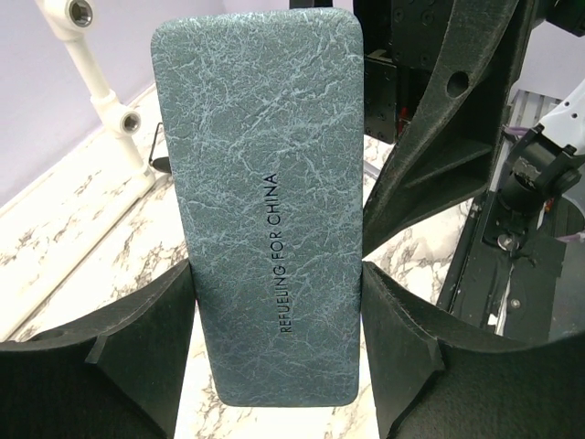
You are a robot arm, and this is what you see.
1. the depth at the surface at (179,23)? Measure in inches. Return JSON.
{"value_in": 4.1}
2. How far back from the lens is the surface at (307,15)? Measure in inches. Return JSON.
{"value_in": 4.0}
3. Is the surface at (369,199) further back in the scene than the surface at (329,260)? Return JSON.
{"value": true}
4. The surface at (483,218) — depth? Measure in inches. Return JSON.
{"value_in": 22.5}
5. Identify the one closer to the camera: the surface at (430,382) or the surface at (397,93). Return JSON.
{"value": "surface at (430,382)"}
